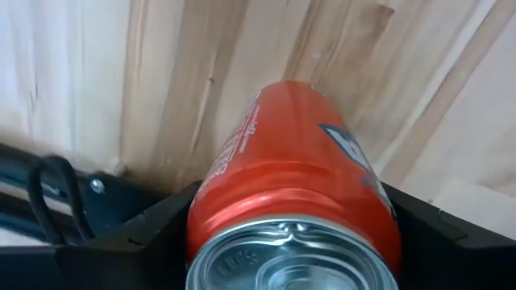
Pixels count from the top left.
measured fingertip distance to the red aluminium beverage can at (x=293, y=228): 5 cm
